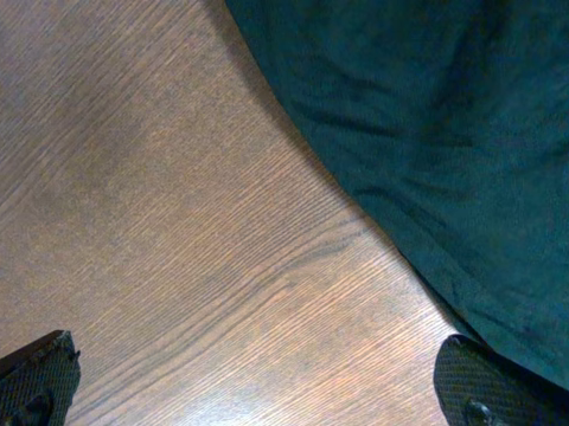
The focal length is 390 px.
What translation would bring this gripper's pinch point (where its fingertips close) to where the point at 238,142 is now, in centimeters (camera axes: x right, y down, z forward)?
(-2.4, -8.2, 16.2)

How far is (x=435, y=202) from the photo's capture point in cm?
25.6

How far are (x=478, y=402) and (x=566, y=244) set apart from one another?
8.85 inches

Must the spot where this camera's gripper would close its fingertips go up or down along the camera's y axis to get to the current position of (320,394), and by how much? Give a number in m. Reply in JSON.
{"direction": "down", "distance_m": 0.103}

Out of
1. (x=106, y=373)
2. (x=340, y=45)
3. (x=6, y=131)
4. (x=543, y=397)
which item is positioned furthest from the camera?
(x=106, y=373)

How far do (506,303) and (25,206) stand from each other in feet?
1.145

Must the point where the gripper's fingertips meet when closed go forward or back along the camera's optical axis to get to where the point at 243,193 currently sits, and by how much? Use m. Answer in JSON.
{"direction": "forward", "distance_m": 0.169}

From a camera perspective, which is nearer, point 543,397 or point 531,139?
point 543,397

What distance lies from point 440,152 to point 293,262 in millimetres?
120

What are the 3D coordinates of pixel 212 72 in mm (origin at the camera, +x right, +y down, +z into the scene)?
(-47, -92, 249)

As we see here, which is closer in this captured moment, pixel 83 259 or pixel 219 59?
pixel 219 59

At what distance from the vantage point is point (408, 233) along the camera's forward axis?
0.260 metres

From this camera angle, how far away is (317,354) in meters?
0.286

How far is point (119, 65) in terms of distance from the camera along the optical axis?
0.822ft

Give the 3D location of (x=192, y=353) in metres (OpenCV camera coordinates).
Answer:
(-0.071, 0.108, 0.291)

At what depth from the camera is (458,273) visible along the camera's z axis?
0.264 metres

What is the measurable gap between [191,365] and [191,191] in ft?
0.448

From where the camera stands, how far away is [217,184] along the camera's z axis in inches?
10.38

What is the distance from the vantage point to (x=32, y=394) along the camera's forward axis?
0.073 meters

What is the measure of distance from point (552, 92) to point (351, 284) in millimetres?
170

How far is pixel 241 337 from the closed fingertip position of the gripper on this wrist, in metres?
0.202

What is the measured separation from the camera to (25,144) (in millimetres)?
265

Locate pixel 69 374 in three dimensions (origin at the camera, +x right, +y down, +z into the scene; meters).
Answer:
(-0.052, 0.039, 0.089)

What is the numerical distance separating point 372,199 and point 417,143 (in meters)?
0.045

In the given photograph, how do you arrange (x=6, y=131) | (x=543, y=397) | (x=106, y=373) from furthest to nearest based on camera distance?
1. (x=106, y=373)
2. (x=6, y=131)
3. (x=543, y=397)

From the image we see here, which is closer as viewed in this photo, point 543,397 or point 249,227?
point 543,397

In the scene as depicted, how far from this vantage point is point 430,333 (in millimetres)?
277
